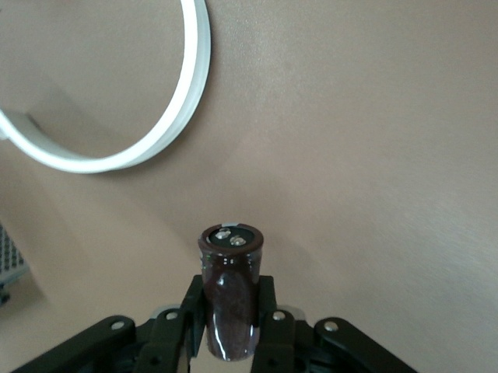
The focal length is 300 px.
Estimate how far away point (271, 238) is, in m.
0.203
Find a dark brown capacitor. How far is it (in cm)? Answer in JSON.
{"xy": [231, 291], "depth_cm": 13.5}
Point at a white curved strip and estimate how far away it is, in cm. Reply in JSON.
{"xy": [167, 132], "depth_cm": 18.5}
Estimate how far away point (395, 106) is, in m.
0.176
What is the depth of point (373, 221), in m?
0.189
